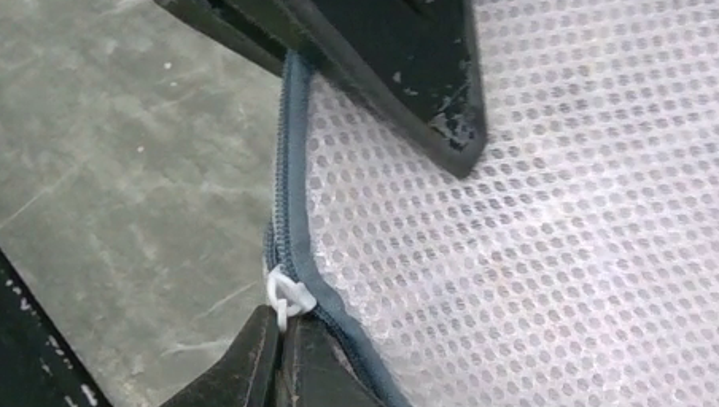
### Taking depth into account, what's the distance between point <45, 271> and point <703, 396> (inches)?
Approx. 10.6 inches

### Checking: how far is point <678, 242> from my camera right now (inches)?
Approx. 6.6 inches

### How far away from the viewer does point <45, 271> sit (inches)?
Approx. 12.1 inches

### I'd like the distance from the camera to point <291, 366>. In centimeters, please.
Approx. 10.4 centimeters

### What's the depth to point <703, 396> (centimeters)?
Approx. 15.6 centimeters

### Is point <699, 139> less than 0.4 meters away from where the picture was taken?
Yep

